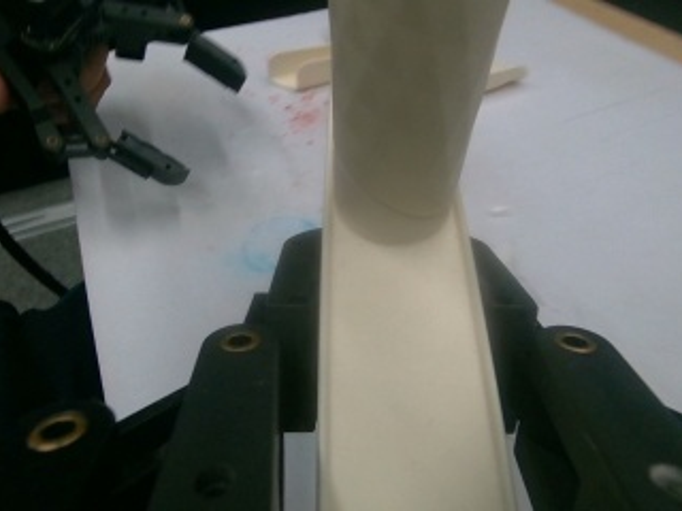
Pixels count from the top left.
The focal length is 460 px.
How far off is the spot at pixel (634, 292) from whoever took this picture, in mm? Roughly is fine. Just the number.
237
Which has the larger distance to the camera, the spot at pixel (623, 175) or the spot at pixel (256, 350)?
spot at pixel (623, 175)
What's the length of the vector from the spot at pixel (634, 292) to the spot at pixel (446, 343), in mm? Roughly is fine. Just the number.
209
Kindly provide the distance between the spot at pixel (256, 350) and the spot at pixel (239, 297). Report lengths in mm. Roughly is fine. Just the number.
173
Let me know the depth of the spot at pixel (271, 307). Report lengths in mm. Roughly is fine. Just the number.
82
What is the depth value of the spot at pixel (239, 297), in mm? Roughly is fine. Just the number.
239
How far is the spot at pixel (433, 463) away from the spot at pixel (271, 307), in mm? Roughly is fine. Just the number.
36
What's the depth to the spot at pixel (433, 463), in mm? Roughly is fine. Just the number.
66
